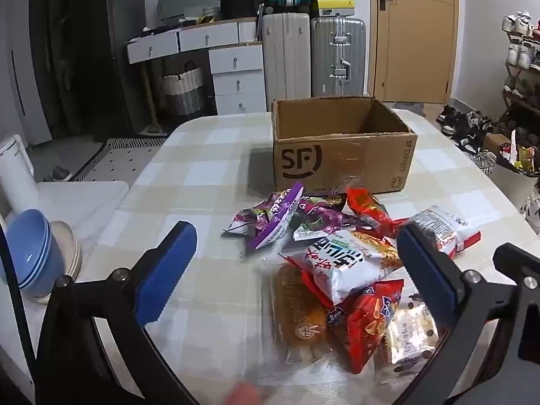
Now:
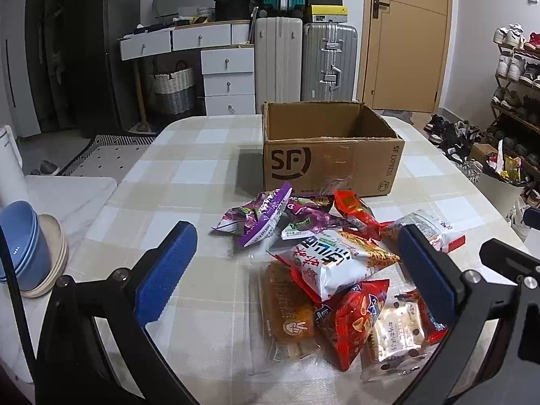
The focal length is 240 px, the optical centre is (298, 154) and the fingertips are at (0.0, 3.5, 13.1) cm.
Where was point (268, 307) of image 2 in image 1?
[280, 310]
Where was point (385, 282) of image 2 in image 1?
[400, 281]
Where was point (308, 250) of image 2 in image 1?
[320, 252]
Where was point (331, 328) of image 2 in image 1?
[344, 332]
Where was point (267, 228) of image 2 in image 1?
[279, 229]
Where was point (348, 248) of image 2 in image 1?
[361, 249]
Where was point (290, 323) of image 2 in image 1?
[302, 326]
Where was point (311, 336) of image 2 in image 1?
[324, 340]
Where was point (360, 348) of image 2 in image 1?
[373, 351]
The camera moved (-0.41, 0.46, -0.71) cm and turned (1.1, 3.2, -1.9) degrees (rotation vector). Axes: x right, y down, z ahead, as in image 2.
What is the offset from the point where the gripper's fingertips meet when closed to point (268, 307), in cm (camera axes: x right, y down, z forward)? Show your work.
In image 1: (280, 310)
Lens distortion: too large to triangulate
Depth by eye: about 20.1 cm
Right of the camera: about -3.0 cm
Down from the camera: about 15.1 cm
Offset = (right, down, depth) - fingertips = (-3.0, 15.1, 20.1) - (0.0, 3.5, 13.1) = (-3.0, 11.6, 7.0) cm
Between the fingers? no
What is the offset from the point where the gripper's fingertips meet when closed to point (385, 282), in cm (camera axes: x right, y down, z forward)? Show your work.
In image 1: (400, 281)
Lens distortion: too large to triangulate
Depth by eye: about 21.2 cm
Right of the camera: about 9.1 cm
Down from the camera: about 13.3 cm
Offset = (right, down, depth) - fingertips = (9.1, 13.3, 21.2) - (0.0, 3.5, 13.1) = (9.1, 9.8, 8.1) cm
Between the fingers? no
